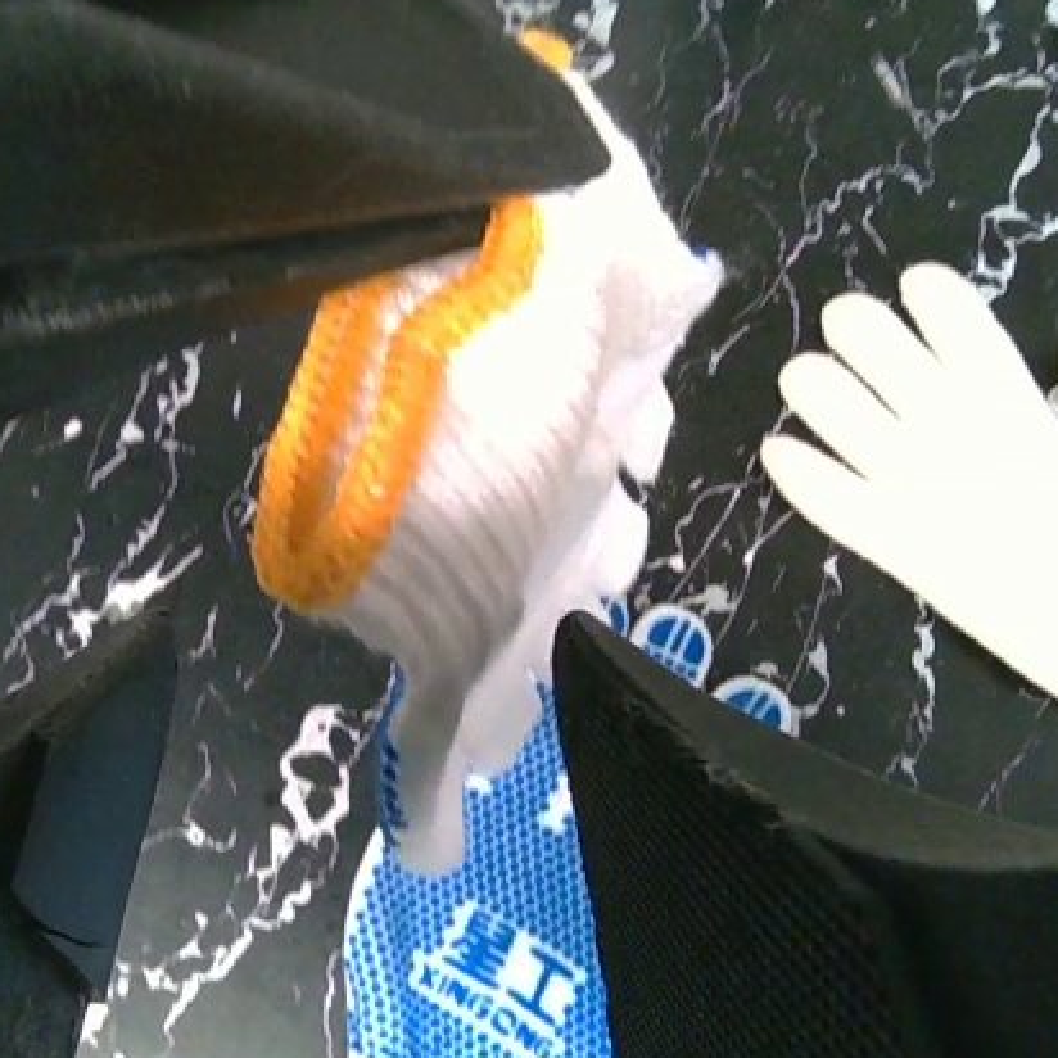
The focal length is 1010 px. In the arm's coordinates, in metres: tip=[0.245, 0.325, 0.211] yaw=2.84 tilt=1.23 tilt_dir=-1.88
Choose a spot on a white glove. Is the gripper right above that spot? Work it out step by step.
White glove: pixel (1056, 545)
Spot straight below the gripper: (365, 636)
Error right in the image ≈ 0.256 m
Error up in the image ≈ 0.083 m
Image right, in the arm's axes = (cos(yaw), sin(yaw)) = (cos(2.84), sin(2.84)) = (-0.955, 0.297)
Image up, in the arm's axes = (-sin(yaw), cos(yaw)) = (-0.297, -0.955)
Move = error right * image right + error up * image up = 0.256 * (-0.955, 0.297) + 0.083 * (-0.297, -0.955) = (-0.269, -0.003) m
Goal = tip + move = (0.245, 0.325) + (-0.269, -0.003) = (-0.024, 0.322) m
Length of the move = sqrt((-0.269)^2 + (-0.003)^2) = 0.269 m
Lined up (within 0.02 m)? 0.269 >= 0.02, so no
